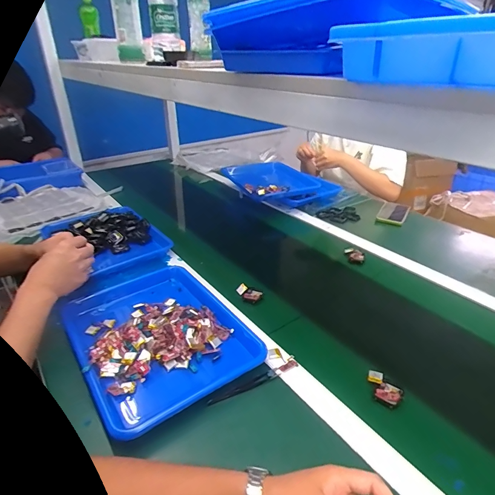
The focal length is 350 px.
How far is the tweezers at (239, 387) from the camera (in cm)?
53.7
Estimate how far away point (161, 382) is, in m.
0.605
